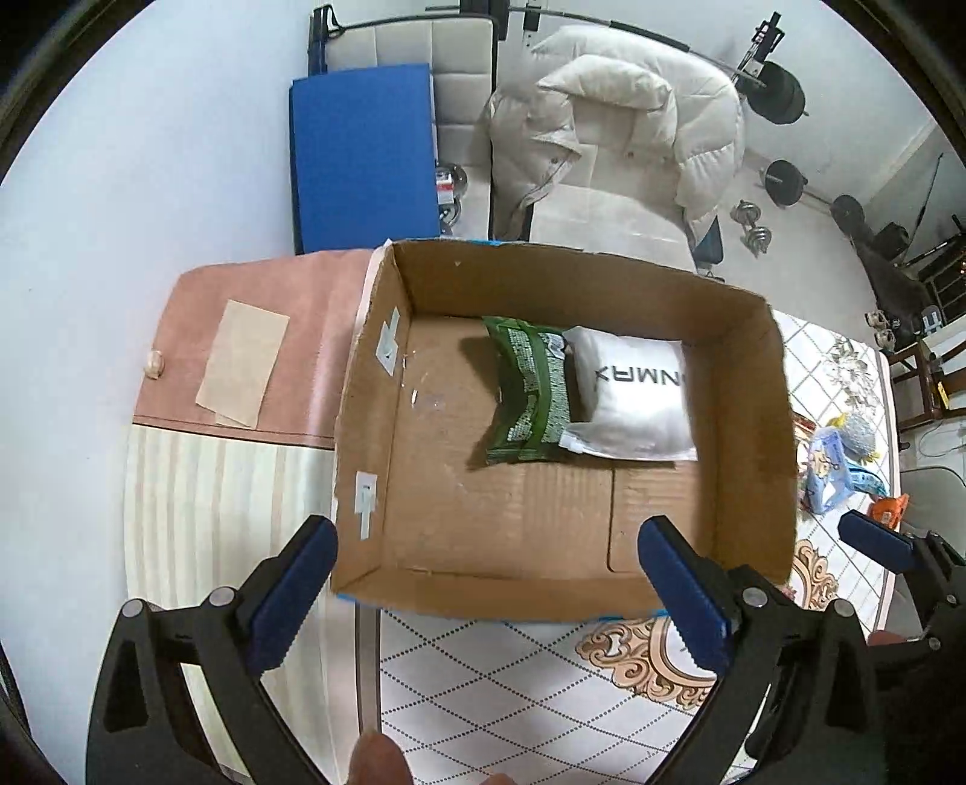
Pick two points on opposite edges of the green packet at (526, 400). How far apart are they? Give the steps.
Physical size ≈ 11.2 cm
Edges: (525, 322), (528, 460)
Apparent size = √((528 − 525)² + (460 − 322)²) = 138 px
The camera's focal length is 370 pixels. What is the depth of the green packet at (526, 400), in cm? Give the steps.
Distance = focal length × physical size / apparent size = 370 × 11.2 / 138 = 30.0 cm
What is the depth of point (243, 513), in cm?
29.7
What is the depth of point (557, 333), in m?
0.304
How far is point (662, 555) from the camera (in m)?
0.090
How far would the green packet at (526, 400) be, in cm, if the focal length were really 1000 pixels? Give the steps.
Distance = focal length × physical size / apparent size = 1000 × 11.2 / 138 = 81.2 cm
